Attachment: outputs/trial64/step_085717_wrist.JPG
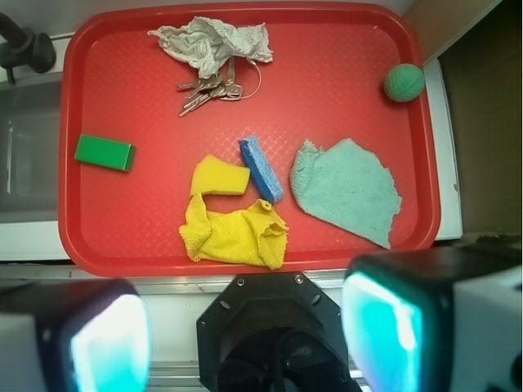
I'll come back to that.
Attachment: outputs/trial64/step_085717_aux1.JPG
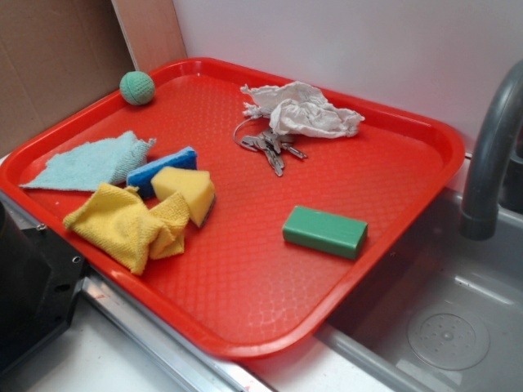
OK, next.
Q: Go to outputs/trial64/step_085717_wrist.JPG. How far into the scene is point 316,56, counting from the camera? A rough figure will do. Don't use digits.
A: three hundred fifteen millimetres
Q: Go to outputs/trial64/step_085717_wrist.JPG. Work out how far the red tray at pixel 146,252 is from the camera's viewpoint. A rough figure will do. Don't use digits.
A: two hundred ninety-two millimetres
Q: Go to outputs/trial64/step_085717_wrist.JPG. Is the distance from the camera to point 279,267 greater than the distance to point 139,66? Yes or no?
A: no
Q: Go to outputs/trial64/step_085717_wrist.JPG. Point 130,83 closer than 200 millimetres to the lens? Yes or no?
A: no
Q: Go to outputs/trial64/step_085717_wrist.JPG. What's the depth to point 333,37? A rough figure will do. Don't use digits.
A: three hundred sixteen millimetres
